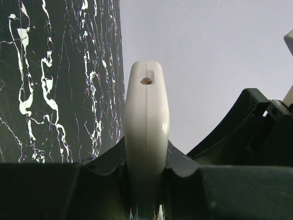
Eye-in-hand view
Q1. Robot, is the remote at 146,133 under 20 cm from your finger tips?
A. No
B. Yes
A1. B

